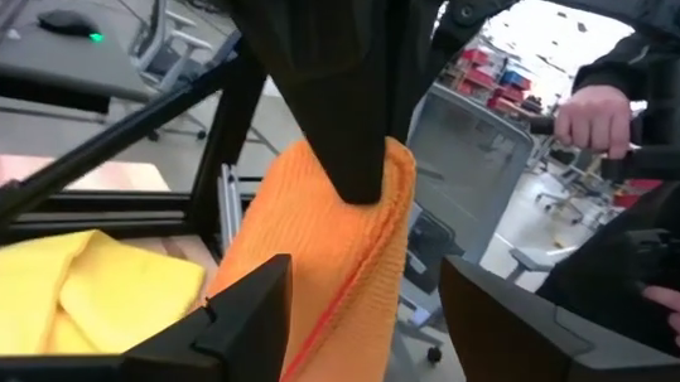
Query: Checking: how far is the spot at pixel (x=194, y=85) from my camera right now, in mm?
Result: 419 mm
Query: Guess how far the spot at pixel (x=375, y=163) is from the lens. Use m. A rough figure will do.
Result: 0.11 m
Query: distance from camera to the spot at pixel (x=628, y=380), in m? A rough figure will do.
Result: 0.05 m
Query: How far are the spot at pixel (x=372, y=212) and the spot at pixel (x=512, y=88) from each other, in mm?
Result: 4656 mm
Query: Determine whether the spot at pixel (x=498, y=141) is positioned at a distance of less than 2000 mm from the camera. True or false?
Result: True
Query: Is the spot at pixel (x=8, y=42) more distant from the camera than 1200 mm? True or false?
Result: False
